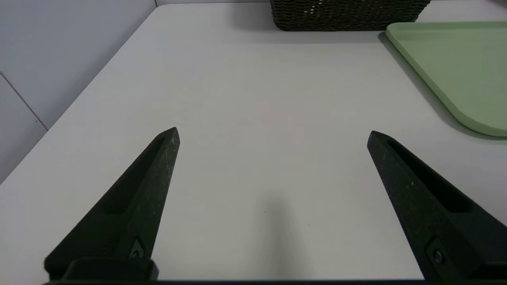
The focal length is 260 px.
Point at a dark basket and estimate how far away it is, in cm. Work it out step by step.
Location: (348, 15)
Endpoints: (272, 15), (418, 15)
Apparent size = 418 - 272 = 146 px
Actual size ≈ 23.8 cm
Distance = focal length * actual size / apparent size = 260 * 23.8 / 146 = 42.4 cm
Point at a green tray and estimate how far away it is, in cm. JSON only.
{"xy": [455, 67], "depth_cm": 33.5}
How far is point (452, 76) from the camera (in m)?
0.321
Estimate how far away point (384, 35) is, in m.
0.414
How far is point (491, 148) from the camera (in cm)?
23.6
